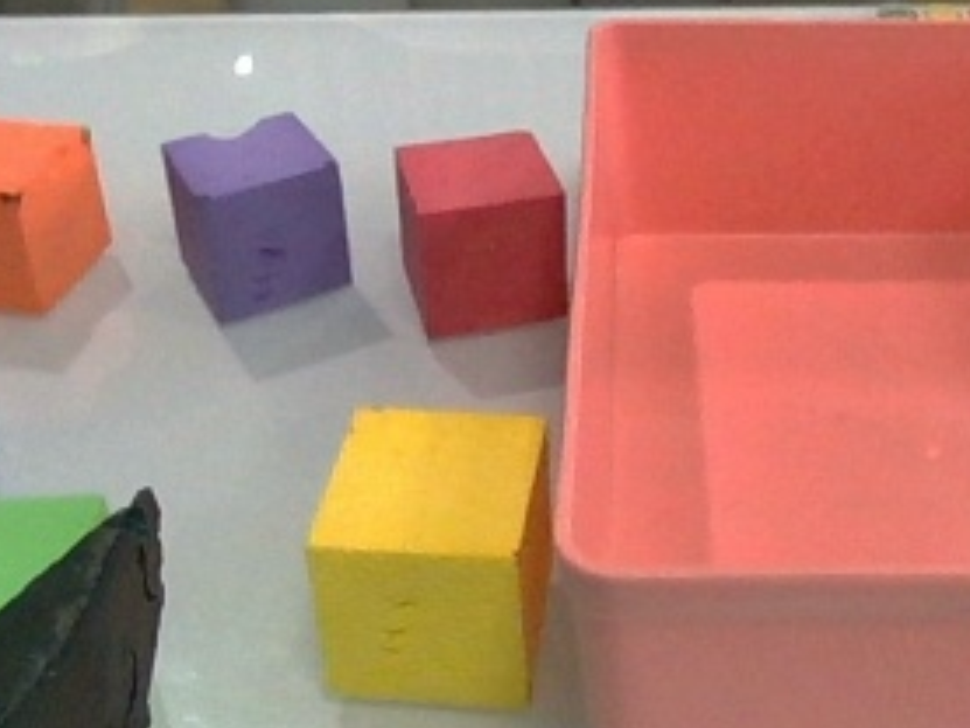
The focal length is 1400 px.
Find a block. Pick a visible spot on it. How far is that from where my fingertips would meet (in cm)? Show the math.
Where the fingertips would meet: at (678, 526), depth: about 10.0 cm
Block: at (432, 530), depth: about 38.6 cm
Forward = object depth - fingertip depth = 38.6 - 10.0 = 28.6 cm
Right of the fingertips: about -4.6 cm
Down from the fingertips: about 6.5 cm
Straight-line distance = sqrt(forward^2 + right^2 + down^2) = sqrt(28.6^2 + (-4.6)^2 + 6.5^2) = 29.7 cm
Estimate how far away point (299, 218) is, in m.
0.581
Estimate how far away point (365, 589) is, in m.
0.389
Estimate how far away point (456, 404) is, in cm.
54.1
